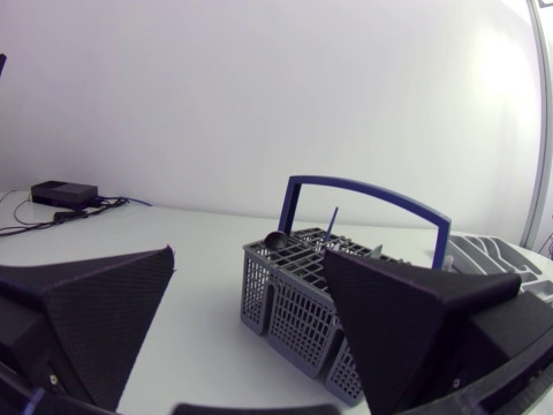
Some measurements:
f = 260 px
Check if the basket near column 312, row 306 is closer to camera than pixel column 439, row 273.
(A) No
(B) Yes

A

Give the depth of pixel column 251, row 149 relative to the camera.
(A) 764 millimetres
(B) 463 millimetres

A

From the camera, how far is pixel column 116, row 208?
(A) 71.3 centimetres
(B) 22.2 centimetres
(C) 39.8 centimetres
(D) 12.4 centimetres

A

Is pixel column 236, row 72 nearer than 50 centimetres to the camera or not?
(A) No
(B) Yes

A

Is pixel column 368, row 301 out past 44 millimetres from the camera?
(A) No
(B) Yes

B

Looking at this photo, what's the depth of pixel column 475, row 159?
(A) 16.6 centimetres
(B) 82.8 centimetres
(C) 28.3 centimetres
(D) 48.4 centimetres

B

